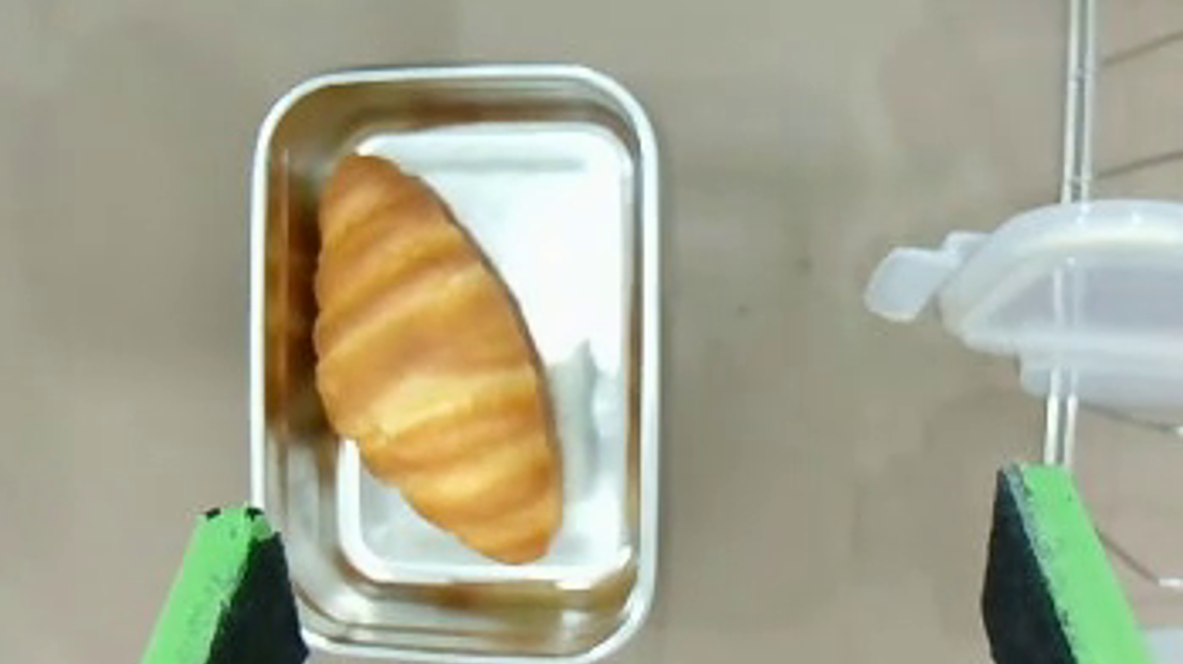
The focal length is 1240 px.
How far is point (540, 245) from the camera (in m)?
0.424
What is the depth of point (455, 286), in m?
0.389
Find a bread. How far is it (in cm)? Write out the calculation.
Pixel: (432, 381)
Edge pixels: (349, 158), (494, 556)
Span in the image = sqrt((494 - 349)^2 + (556 - 158)^2) = 424 px
Physical span ≈ 14.0 cm
Distance = focal length * physical span / span in the image = 1240 * 14.0 / 424 = 40.9 cm
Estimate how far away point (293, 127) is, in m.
0.384
